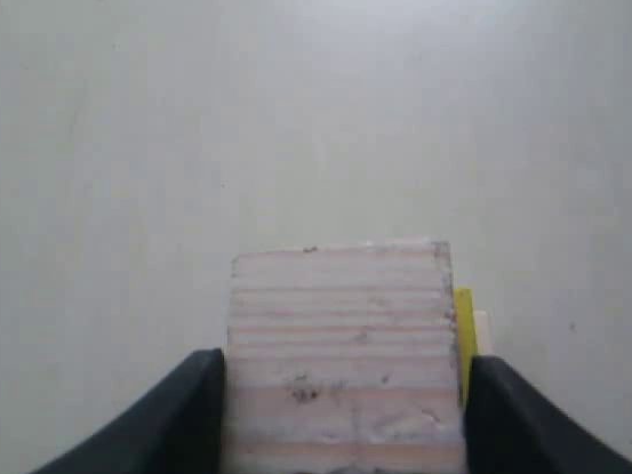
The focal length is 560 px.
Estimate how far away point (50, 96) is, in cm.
42.1
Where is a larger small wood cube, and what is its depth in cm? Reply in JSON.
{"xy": [344, 364], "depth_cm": 11.4}
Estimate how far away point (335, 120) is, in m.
0.369
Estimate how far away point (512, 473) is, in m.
0.094
